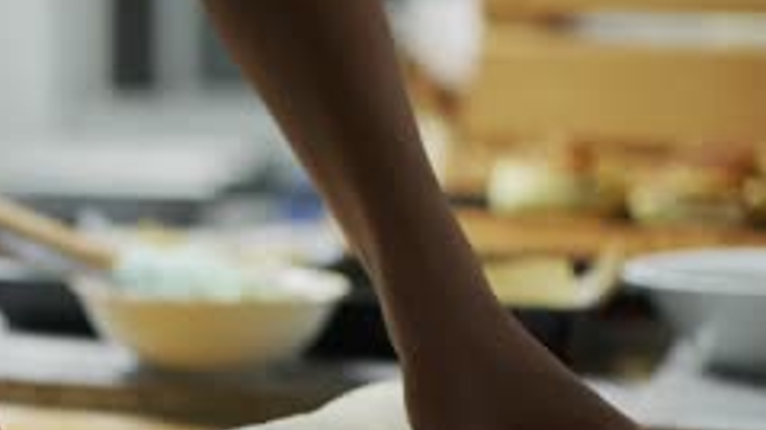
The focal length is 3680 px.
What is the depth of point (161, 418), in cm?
220.5
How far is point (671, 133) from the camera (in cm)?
305.8
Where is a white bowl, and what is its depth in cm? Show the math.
Location: (216, 322)
Endpoints: (94, 325), (328, 316)
Span in pixels = √((328 − 94)² + (325 − 316)²) = 234 px
Actual span ≈ 14.4 cm
Distance = focal length × actual span ÷ span in pixels = 3680 × 14.4 ÷ 234 = 226.5 cm
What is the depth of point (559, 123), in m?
3.095
